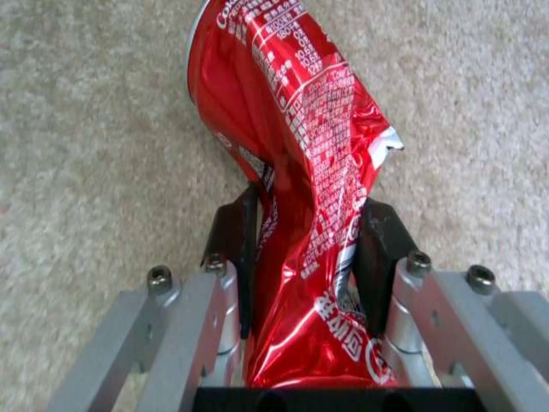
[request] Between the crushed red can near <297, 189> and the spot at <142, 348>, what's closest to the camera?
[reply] spot at <142, 348>
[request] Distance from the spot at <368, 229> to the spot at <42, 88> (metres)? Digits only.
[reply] 0.153
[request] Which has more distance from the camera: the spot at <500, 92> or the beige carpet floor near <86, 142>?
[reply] spot at <500, 92>
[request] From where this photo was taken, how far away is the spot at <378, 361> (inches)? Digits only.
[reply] 3.7
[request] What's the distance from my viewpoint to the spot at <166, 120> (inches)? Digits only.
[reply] 5.3
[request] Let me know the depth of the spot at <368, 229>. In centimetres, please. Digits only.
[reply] 10.1
